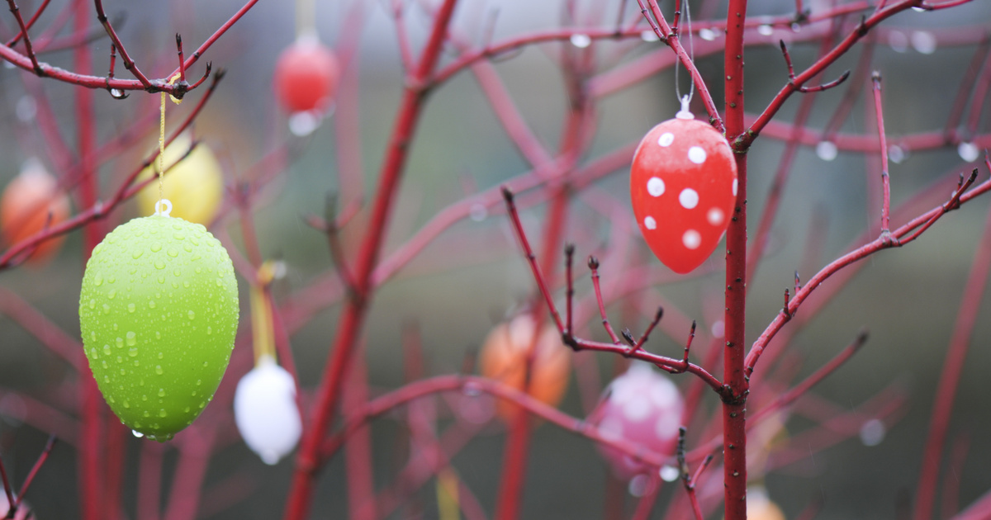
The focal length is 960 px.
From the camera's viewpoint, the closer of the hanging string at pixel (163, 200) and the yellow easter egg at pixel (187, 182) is the hanging string.
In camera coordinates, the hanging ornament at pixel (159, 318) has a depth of 24.1 cm.
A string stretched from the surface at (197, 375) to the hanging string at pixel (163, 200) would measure 4.9 cm.
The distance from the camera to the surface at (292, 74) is 48.4 cm.
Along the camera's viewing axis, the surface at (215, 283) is 25.0 cm out.
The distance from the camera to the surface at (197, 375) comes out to 24.9 cm.
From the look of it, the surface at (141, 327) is 24.1 cm from the camera.
